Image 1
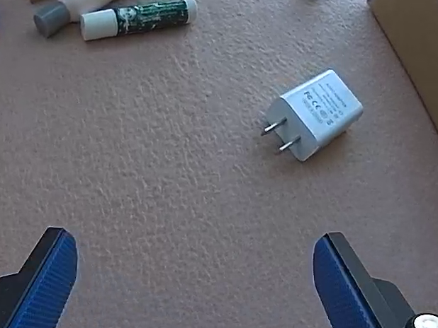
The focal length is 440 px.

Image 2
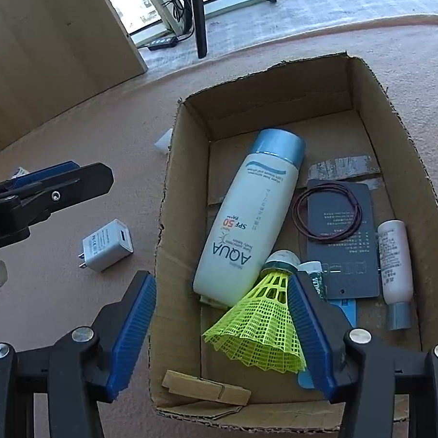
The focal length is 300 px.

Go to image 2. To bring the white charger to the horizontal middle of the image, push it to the right.
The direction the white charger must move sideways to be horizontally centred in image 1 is left.
